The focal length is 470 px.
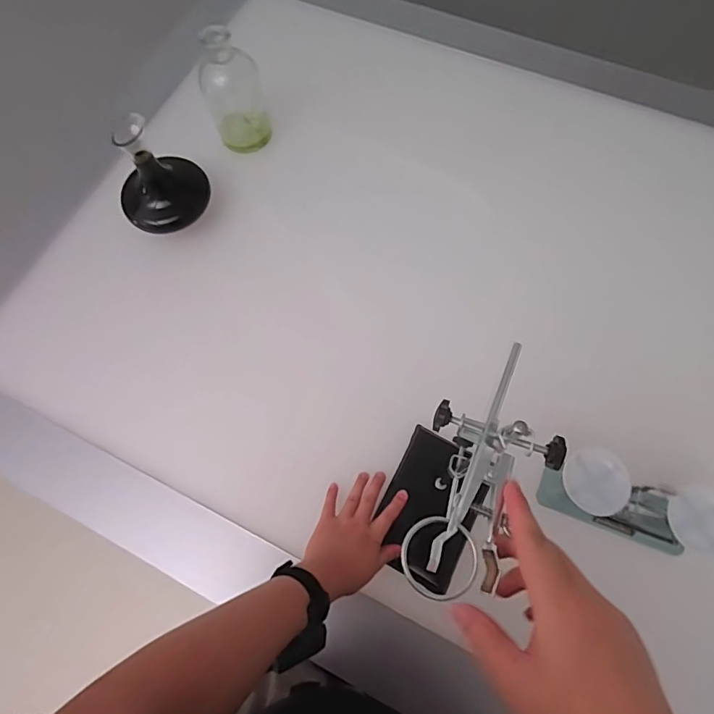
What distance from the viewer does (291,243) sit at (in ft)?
2.917

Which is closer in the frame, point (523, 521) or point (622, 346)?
point (523, 521)

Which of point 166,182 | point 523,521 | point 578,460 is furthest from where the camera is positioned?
point 166,182

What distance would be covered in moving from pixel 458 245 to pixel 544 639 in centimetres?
82.4

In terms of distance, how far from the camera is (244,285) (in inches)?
33.15

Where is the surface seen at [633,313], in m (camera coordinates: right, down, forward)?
(0.535, -0.085, 0.907)

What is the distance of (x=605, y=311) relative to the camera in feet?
3.003

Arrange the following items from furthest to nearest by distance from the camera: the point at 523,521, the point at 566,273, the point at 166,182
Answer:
the point at 566,273, the point at 166,182, the point at 523,521

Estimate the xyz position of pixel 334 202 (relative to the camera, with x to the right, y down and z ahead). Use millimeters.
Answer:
(-44, -307, 932)

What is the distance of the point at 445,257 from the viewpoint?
97.8 centimetres

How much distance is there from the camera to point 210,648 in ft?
1.234

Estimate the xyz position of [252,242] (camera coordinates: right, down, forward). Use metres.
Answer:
(-0.190, -0.207, 0.849)

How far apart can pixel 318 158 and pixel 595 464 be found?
0.736 metres

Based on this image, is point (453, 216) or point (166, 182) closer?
point (166, 182)

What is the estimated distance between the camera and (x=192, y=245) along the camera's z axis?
0.804m

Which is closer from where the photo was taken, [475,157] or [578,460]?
[578,460]

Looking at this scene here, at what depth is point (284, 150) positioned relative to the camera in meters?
0.906

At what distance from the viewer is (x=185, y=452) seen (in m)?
0.771

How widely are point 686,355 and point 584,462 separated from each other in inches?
17.28

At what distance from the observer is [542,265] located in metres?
0.956

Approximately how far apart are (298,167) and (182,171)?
0.756 feet

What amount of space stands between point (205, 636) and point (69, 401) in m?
0.525

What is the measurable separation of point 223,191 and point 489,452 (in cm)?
69.1
